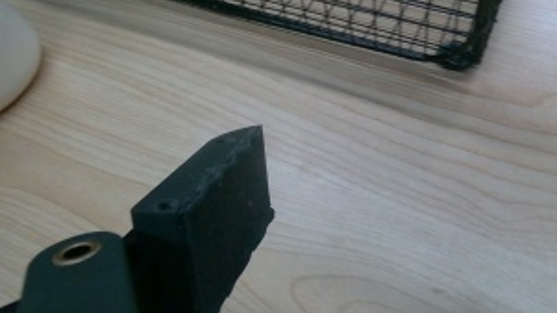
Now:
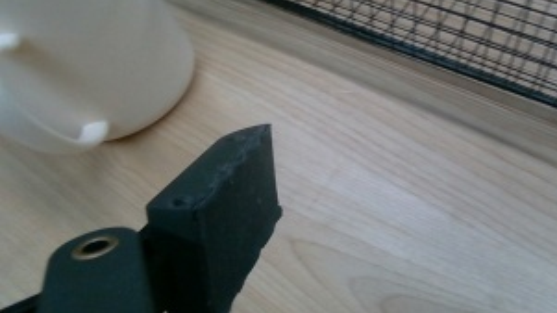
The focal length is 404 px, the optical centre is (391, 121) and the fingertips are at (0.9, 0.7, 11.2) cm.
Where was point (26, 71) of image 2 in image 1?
out of view
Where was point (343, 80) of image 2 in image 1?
[200, 54]
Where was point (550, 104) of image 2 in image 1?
[403, 56]
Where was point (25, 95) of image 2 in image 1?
out of view
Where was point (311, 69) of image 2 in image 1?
[168, 46]
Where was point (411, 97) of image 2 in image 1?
[267, 63]
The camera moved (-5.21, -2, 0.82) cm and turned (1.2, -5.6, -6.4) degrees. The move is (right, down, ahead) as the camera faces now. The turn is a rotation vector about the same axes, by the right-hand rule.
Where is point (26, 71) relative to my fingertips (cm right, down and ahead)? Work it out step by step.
Same point in image 1: out of view, so can't triangulate
Depth by eye ~ 15.3 cm
Right of the camera ~ -14.0 cm
Down from the camera ~ -1.9 cm
Offset = (right, down, depth) - fingertips = (-14.0, -1.9, 15.3) - (0.9, 0.7, 11.2) = (-14.9, -2.6, 4.1) cm
Would closing now pinch that exact spot? no
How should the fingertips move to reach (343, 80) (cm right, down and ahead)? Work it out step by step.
Same point in image 1: (200, 54)
Lens distortion: small
With the camera's turn undone = (200, 54) rotated by (-1.2, 5.6, 6.4) degrees = (255, 47)
Shift in x = 255 - 343 = -88 px
Pixels from centre = 255 - 391 = -136 px
Depth = (focal length * move right - pixels from centre * move ahead) / shift = (404 * (-5.21) - (-136) * 0.82) / (-88) = (-2104.84 - (-111.52)) / (-88) = -1993.32 / (-88) = 22.7 cm
Right of the camera = (x - centre x) * depth / focal length = (343 - 391) * 22.7 / 404 = -2.7 cm
Down from the camera = (y - centre y) * depth / focal length = (80 - 121) * 22.7 / 404 = -2.3 cm
Offset = (right, down, depth) - fingertips = (-2.7, -2.3, 22.7) - (0.9, 0.7, 11.2) = (-3.6, -3.0, 11.5) cm
Would closing now pinch that exact spot? no
